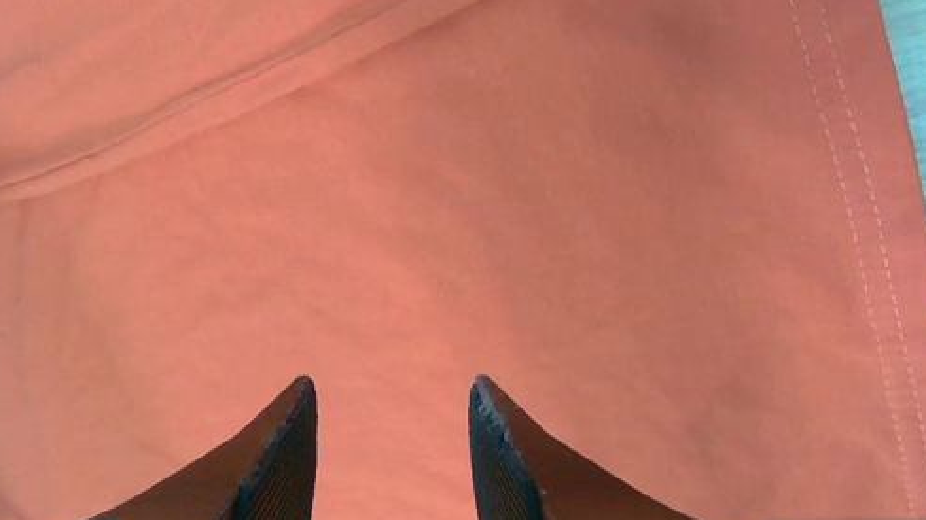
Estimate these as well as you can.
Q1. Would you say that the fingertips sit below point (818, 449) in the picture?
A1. no

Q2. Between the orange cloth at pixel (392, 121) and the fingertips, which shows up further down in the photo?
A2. the fingertips

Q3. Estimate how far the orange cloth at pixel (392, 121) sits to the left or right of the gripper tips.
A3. left: 0.1 cm

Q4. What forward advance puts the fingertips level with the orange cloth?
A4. approximately 11.6 cm

